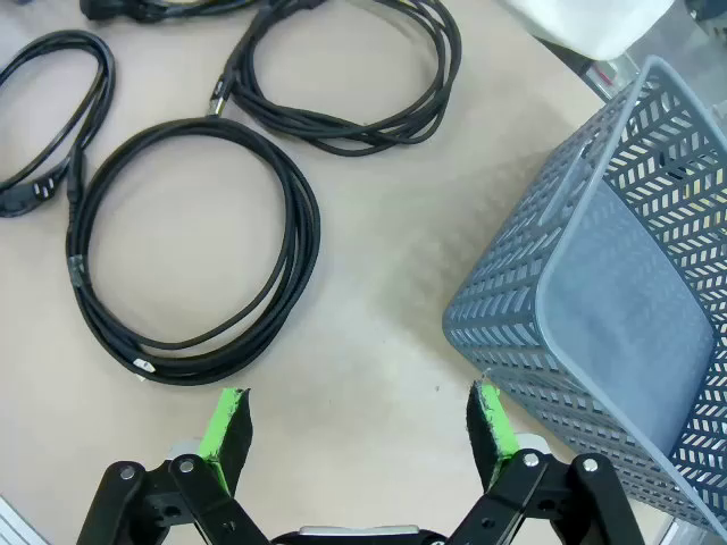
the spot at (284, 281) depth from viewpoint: 241mm
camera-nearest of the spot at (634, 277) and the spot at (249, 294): The spot at (249, 294)
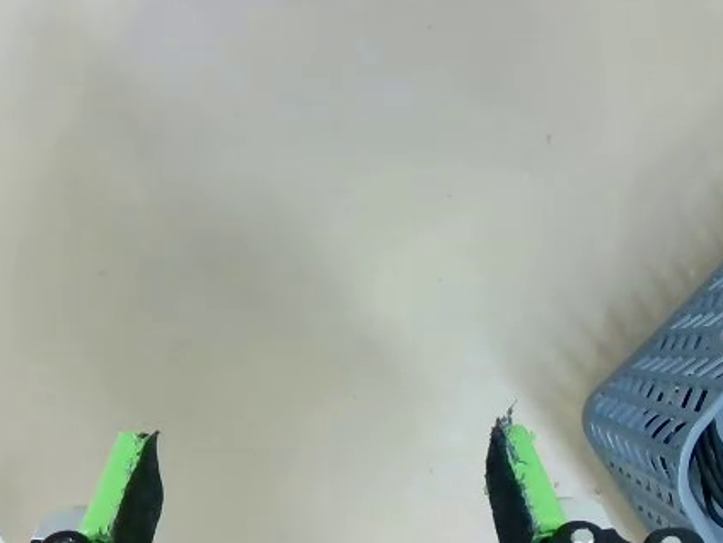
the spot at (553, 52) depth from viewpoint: 325mm
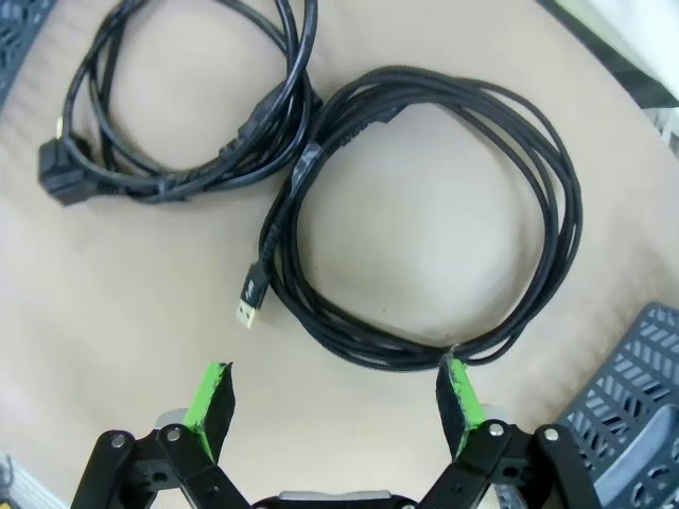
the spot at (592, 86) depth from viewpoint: 189mm
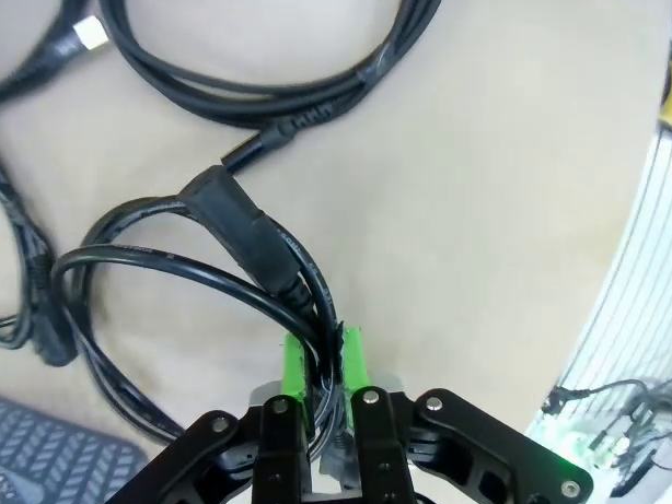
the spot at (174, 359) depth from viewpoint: 232mm
